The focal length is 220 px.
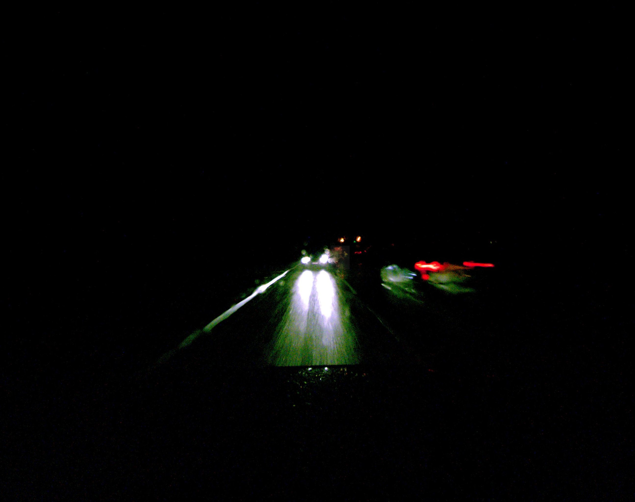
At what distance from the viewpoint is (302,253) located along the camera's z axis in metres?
46.9

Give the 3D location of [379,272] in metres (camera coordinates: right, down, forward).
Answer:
(4.47, 1.39, 16.43)

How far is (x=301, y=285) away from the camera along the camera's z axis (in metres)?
10.9

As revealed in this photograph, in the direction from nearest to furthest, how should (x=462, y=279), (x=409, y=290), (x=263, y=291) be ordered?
1. (x=462, y=279)
2. (x=409, y=290)
3. (x=263, y=291)

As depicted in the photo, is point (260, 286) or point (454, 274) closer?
point (454, 274)

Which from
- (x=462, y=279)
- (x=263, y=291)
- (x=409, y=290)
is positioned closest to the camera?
(x=462, y=279)

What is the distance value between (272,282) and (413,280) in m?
7.32

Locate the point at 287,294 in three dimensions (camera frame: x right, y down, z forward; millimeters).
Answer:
(-1236, 1615, 8750)

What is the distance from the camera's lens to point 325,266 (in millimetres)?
21899

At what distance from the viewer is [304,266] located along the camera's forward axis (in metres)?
23.4

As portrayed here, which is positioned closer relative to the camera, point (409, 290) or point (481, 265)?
point (481, 265)

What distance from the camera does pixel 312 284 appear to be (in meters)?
11.1

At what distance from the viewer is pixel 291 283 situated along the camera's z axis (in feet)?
38.2

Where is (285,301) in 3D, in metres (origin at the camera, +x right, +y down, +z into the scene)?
(-1.14, 1.64, 7.66)

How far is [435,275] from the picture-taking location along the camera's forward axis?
17.0ft

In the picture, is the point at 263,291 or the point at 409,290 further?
the point at 263,291

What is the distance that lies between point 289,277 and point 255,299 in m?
6.49

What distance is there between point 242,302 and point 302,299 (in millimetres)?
1998

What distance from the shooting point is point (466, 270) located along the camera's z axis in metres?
4.59

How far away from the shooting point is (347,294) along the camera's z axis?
8.51 meters

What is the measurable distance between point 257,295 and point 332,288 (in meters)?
3.22

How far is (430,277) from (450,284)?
0.58m

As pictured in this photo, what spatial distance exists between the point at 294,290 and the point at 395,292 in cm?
416
